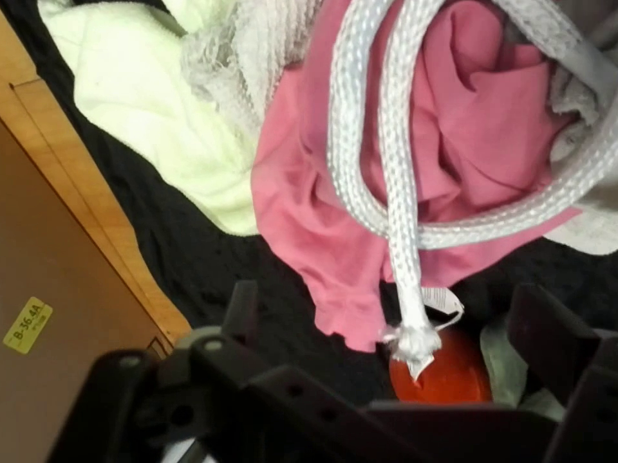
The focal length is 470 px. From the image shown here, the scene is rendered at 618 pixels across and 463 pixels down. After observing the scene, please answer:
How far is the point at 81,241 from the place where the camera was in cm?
49.0

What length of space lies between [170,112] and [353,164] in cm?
19.1

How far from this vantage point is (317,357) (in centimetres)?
47.5

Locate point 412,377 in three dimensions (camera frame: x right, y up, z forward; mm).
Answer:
(74, -105, 340)

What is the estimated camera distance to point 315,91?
0.587ft

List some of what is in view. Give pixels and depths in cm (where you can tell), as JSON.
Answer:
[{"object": "pale yellow cloth", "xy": [139, 116], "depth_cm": 33.4}, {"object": "white braided rope", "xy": [405, 256]}, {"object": "crumpled pink cloth", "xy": [295, 218]}]

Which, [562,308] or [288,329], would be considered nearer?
[562,308]

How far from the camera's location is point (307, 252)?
231mm

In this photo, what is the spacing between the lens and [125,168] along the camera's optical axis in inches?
16.08

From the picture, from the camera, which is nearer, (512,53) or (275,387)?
(275,387)

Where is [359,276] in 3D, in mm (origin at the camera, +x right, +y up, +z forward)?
(25, -22, 232)

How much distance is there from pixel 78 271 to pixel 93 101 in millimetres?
214

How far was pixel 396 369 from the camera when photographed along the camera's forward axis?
35.6cm

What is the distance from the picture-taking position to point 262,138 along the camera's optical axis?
228 millimetres

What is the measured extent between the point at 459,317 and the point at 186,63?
27.5 centimetres

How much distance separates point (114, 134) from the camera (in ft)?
1.205

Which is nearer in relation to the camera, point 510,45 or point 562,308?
point 562,308

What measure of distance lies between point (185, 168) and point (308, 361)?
243 millimetres
